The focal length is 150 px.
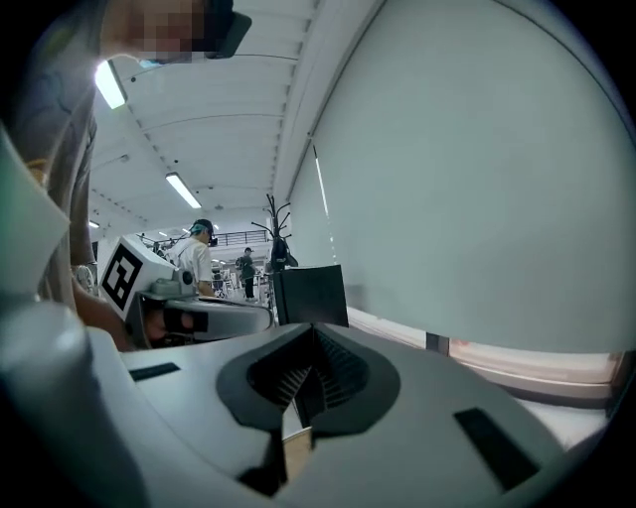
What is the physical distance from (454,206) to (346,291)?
998 millimetres

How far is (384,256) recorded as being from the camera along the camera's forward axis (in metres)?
0.814

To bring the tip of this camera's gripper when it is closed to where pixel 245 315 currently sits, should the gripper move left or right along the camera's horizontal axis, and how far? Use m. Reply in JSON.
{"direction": "left", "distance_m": 0.063}

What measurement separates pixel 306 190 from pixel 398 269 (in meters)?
1.680

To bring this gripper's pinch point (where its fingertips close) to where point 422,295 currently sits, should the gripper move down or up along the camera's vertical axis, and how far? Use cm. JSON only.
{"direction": "down", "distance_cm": 14.8}

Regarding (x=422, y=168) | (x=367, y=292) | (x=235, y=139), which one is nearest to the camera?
(x=422, y=168)

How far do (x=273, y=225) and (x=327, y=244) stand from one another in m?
0.564

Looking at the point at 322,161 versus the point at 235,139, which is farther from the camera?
the point at 235,139

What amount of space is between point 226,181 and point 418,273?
3364mm

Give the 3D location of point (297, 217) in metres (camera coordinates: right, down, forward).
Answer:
(-0.339, -0.590, 2.590)

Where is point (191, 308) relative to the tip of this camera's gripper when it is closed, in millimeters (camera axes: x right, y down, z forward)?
(-108, -1, 2)

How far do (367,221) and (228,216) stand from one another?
407.4 centimetres

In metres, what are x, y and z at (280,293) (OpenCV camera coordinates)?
(-0.186, 0.217, 0.747)

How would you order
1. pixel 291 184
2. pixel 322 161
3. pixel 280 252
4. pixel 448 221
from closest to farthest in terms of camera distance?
pixel 448 221
pixel 280 252
pixel 322 161
pixel 291 184

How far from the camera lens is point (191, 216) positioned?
3.581 meters

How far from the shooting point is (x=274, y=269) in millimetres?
1209

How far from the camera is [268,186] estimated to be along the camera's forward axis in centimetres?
310.8

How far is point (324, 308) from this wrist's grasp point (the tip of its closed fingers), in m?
0.752

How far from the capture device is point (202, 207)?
10.837 feet

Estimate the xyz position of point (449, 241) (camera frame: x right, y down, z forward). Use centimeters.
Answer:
(50.7, -3.7, 46.3)

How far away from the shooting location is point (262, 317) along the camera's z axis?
143mm

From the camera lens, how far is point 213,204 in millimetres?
3324

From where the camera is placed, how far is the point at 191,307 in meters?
0.109

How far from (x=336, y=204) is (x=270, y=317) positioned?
123.3 centimetres

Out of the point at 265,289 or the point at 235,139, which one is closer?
the point at 235,139

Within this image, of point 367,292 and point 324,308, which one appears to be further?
point 367,292

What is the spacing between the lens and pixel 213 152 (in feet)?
5.844
